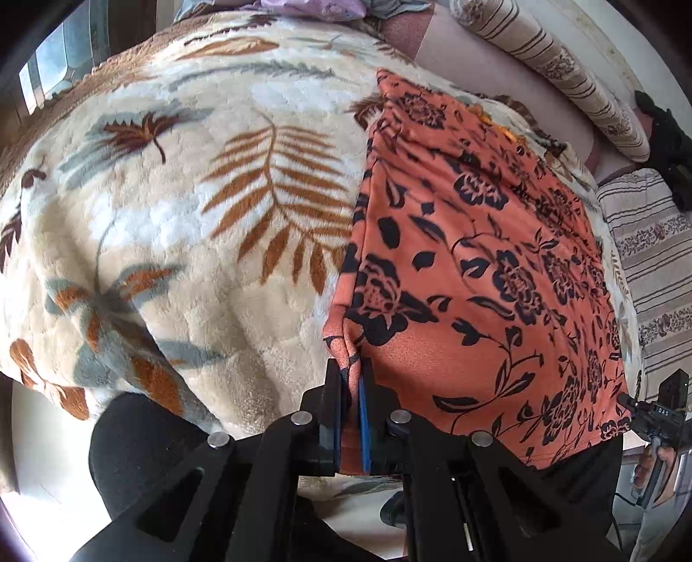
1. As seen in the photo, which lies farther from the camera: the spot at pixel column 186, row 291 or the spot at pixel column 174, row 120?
The spot at pixel column 174, row 120.
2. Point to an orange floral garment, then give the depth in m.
column 475, row 277, 0.181 metres
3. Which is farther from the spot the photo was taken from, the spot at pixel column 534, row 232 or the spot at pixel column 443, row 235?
The spot at pixel column 534, row 232.
